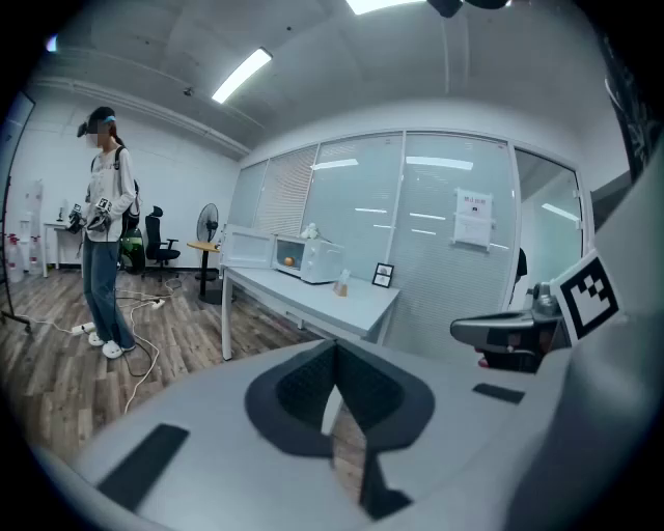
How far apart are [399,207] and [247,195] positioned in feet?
8.751

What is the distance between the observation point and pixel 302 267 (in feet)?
2.999

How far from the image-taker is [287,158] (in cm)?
210.8

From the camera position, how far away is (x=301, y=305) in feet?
1.822

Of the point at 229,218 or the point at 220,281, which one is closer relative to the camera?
the point at 220,281

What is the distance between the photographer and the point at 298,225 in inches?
75.18

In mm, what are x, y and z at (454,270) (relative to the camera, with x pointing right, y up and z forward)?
(996, -45, 1096)

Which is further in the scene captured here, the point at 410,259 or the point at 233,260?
the point at 410,259

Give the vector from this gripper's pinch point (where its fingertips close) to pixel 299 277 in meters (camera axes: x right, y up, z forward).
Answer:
(-0.231, -0.030, 0.898)

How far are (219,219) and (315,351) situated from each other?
12.219ft

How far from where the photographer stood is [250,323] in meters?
1.594

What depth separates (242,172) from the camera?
2793mm

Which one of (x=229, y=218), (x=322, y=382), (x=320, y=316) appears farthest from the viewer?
(x=229, y=218)

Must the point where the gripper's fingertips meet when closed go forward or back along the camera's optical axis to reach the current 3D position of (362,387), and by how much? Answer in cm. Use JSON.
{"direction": "back", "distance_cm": 3.5}

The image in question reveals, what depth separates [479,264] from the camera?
3.273 feet

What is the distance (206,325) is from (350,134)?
2670mm

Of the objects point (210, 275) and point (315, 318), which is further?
point (210, 275)

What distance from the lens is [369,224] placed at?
4.799ft

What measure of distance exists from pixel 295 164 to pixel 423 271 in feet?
7.097

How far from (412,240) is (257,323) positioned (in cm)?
182.8

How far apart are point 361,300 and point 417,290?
0.748 metres

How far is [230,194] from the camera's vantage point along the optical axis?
9.437ft

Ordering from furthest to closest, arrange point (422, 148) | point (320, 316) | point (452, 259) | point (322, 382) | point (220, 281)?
point (220, 281)
point (422, 148)
point (452, 259)
point (320, 316)
point (322, 382)

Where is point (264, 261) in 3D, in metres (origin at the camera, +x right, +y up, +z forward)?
(-0.484, 0.020, 1.041)

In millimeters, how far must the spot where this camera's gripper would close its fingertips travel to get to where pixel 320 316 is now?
429

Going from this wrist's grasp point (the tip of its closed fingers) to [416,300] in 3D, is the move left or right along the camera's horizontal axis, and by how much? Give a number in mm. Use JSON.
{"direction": "right", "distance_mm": 702}

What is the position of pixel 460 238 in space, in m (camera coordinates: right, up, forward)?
(1.051, 0.222, 1.084)
